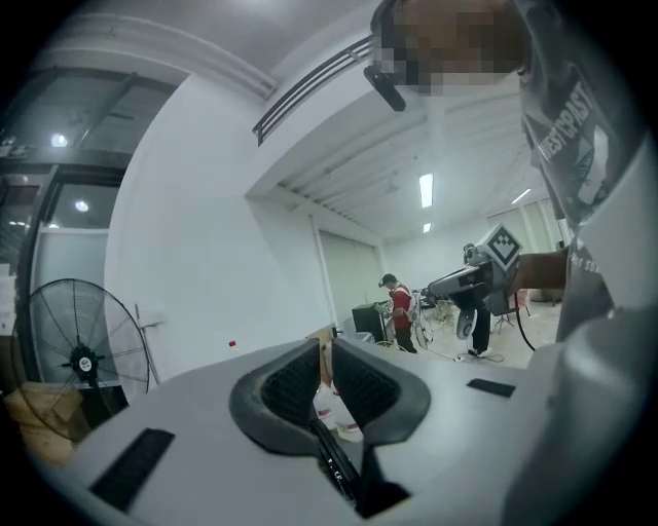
the point at (338,207) distance from viewpoint (m)	2.86
which nearer the point at (360,245) vs the point at (300,173)	point at (300,173)
measured depth of the point at (367,316) (m)	2.52
the point at (311,226) depth value (m)	2.43
camera-to-point at (332,159) distance (m)	1.66
